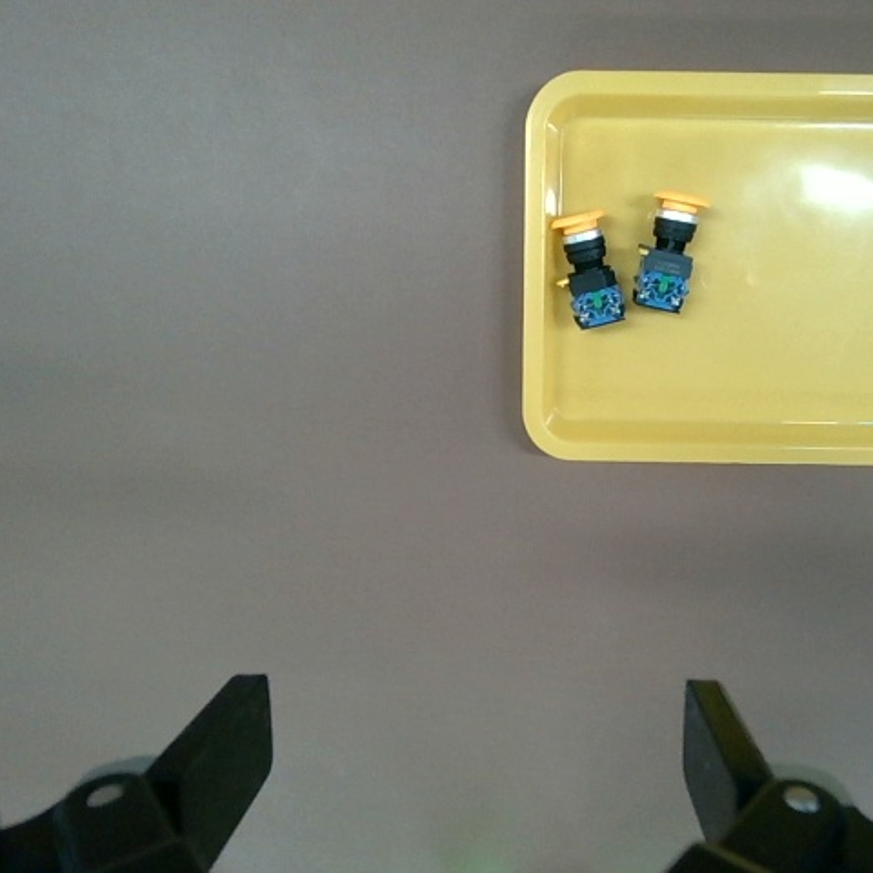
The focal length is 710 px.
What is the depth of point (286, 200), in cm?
50.5
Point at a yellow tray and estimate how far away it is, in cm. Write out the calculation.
Location: (826, 341)
Edges: (771, 460), (777, 75)
Apparent span = sqrt((777 - 771)^2 + (460 - 75)^2) = 385 px
Physical span ≈ 26.4 cm
Distance = focal length * physical span / apparent span = 710 * 26.4 / 385 = 48.7 cm
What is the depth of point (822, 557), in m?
0.565
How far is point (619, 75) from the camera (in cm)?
45.9
